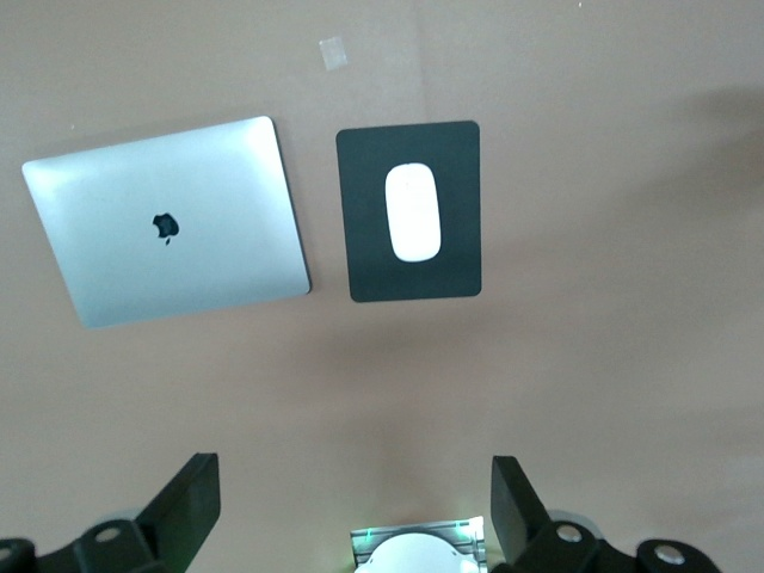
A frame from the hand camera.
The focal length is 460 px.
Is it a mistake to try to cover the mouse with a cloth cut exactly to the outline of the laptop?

no

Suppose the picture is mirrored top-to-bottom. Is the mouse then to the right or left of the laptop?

right

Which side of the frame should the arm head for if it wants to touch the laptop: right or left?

left

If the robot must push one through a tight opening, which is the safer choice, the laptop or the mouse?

the mouse

